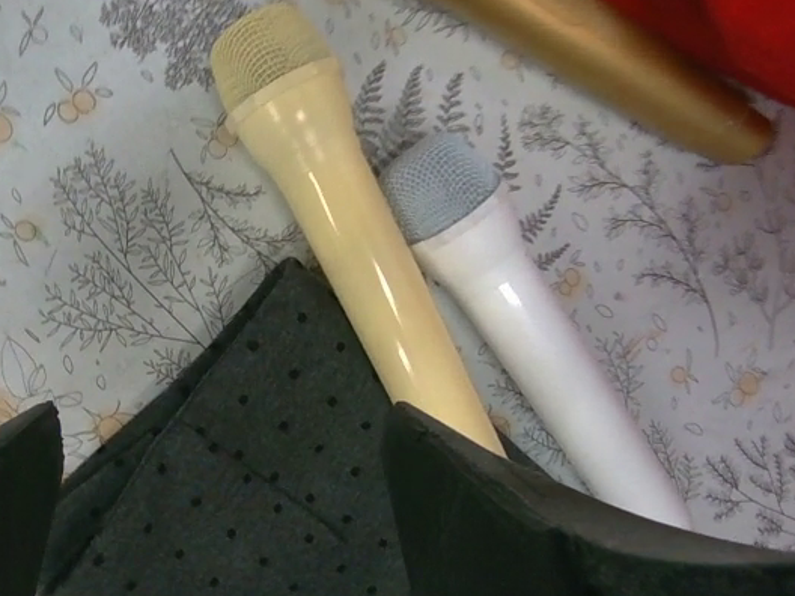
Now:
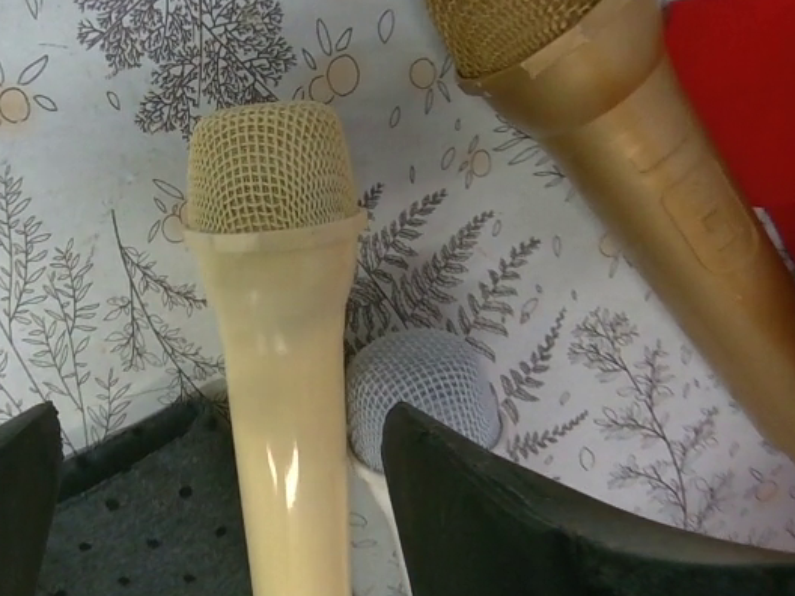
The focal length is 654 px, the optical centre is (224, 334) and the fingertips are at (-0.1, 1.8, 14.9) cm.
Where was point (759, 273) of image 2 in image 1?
[607, 17]
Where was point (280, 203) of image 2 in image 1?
[286, 57]
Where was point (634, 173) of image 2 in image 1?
out of view
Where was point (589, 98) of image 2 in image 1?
out of view
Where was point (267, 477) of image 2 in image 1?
[353, 271]
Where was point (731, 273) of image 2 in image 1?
[584, 21]
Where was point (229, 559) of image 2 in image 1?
[356, 370]
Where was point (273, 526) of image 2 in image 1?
[375, 305]
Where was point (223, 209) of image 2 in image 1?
[251, 75]
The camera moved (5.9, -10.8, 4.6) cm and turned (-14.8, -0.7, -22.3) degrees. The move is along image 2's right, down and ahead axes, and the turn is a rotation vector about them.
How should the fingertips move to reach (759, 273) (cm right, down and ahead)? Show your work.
Same point in image 1: (607, 17)
Lens distortion: small
With the camera's turn undone = (607, 17) rotated by (14.8, 0.7, 22.3) degrees = (815, -12)
Disparity in y = -12 - 273 = -285 px
Pixels from centre = -12 - 334 = -346 px
Depth = (focal length * move down - pixels from centre * move ahead) / disparity = (654 * (-10.8) - (-346) * 4.6) / (-285) = (-7063.2 - (-1591.6)) / (-285) = -5471.6 / (-285) = 19.2 cm
Right of the camera: about 16.0 cm
Down from the camera: about -1.8 cm
From the fingertips = (right, down, depth) - fingertips = (16.0, -1.8, 19.2) - (-0.1, 1.8, 14.9) = (16.1, -3.6, 4.3) cm
Would the fingertips close on that exact spot? no
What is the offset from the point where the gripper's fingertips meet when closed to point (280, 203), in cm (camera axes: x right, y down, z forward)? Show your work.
Same point in image 1: (286, 57)
Lens distortion: small
With the camera's turn undone = (286, 57) rotated by (14.8, 0.7, 22.3) degrees = (456, -112)
Disparity in y = -112 - 203 = -315 px
Pixels from centre = -112 - 334 = -446 px
Depth = (focal length * move down - pixels from centre * move ahead) / disparity = (654 * (-10.8) - (-446) * 4.6) / (-315) = (-7063.2 - (-2051.6)) / (-315) = -5011.6 / (-315) = 15.9 cm
Right of the camera = (x - centre x) * depth / focal length = (280 - 224) * 15.9 / 654 = 1.4 cm
Down from the camera = (y - centre y) * depth / focal length = (203 - 334) * 15.9 / 654 = -3.2 cm
From the fingertips = (right, down, depth) - fingertips = (1.4, -3.2, 15.9) - (-0.1, 1.8, 14.9) = (1.5, -5.0, 1.0) cm
Would the fingertips close on that exact spot? no
